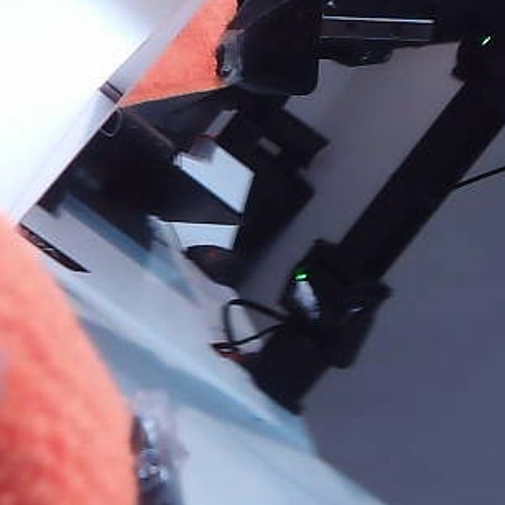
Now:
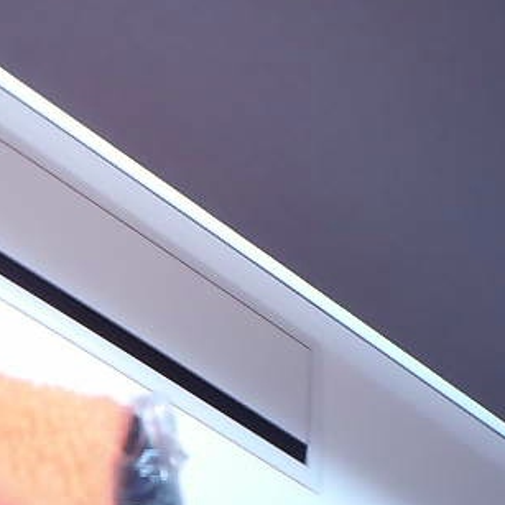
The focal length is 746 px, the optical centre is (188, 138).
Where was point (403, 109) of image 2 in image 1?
out of view
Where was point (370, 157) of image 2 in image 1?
out of view
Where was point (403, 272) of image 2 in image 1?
out of view
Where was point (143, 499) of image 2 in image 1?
on the gripper
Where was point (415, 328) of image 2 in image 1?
out of view
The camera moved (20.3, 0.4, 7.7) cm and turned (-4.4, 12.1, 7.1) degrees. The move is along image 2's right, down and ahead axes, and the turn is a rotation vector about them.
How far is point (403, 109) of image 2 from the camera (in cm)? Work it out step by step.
Match in image 1: out of view, so can't triangulate
Depth ≈ 47.6 cm
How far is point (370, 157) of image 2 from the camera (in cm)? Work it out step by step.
Match in image 1: out of view, so can't triangulate
Depth ≈ 50.3 cm
